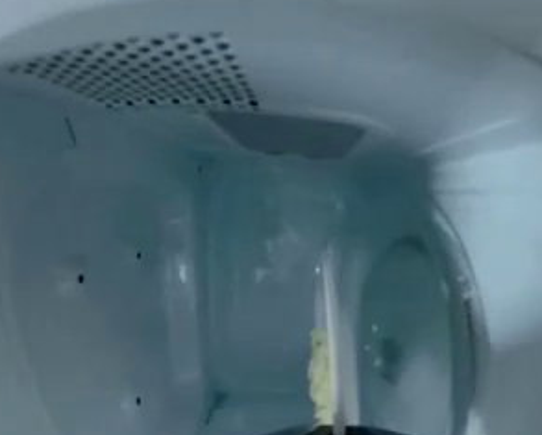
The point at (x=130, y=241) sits 8 in from the camera.
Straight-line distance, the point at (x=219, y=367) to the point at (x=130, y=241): 7 in.
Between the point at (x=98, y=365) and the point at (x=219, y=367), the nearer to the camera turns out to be the point at (x=98, y=365).
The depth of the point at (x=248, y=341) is 11 in.
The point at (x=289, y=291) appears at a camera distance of 11 in.
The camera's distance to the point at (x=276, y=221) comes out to 11 in.
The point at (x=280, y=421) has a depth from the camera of 10 in.
